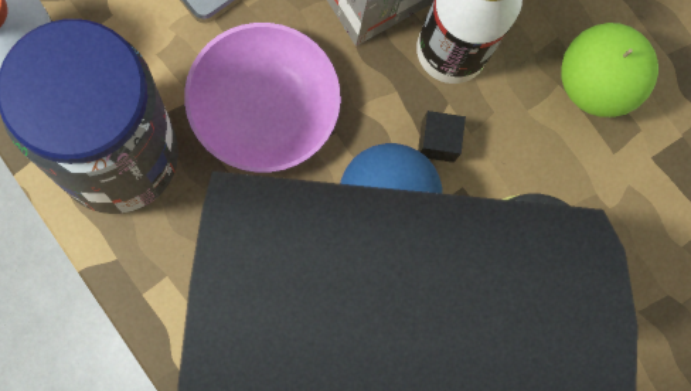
Looking at this photo, what's the depth of the bottle seen at (472,13) in inches? Number only.

22

Looking at this photo, what's the depth of the cube seen at (442,136) in inches? Number only.

25

Looking at this photo, what's the depth of the bowl seen at (262,97) in inches? Number only.

25

Looking at this photo, what's the depth of the surface at (558,378) in inches? Number only.

8

Looking at this photo, what's the depth of the surface at (268,128) in inches? Number only.

25

Looking at this photo, what's the depth of the surface at (483,58) in inches? Number only.

24

For this image, determine the depth of the jar seen at (88,115). (in inches) Number only.

19

